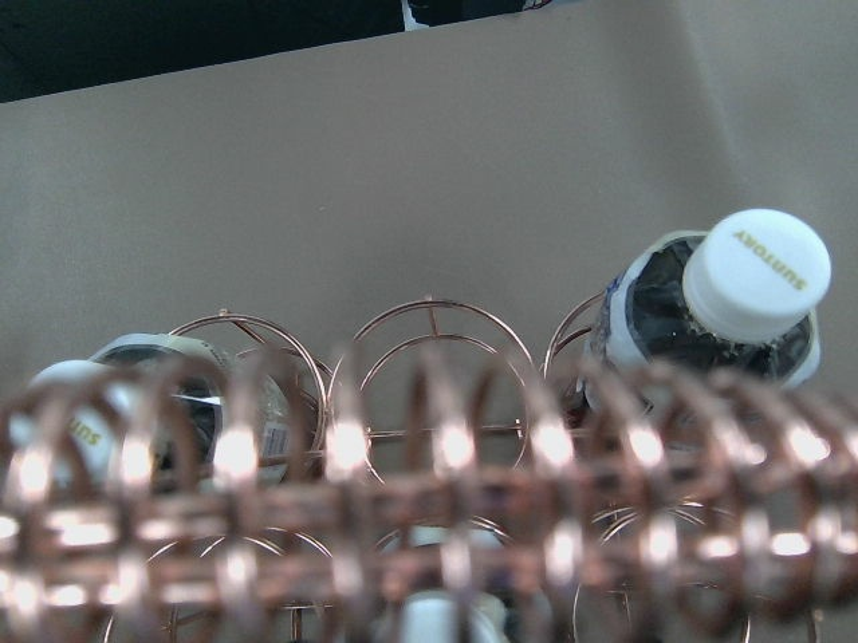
object width the bottle at (728,295) - 0.060 meters
distance camera to the bottle at (728,295) - 0.158 meters
